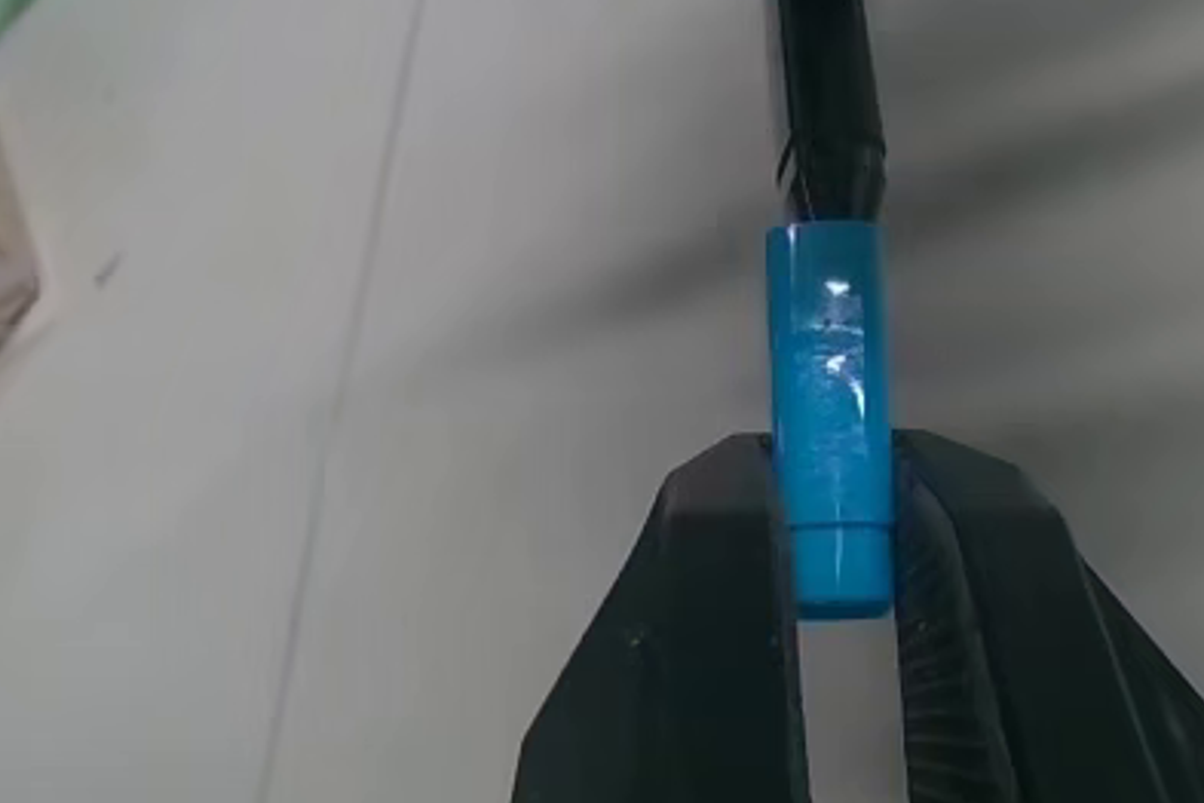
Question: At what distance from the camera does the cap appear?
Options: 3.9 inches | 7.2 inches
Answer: 3.9 inches

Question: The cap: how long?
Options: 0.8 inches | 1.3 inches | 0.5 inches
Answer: 1.3 inches

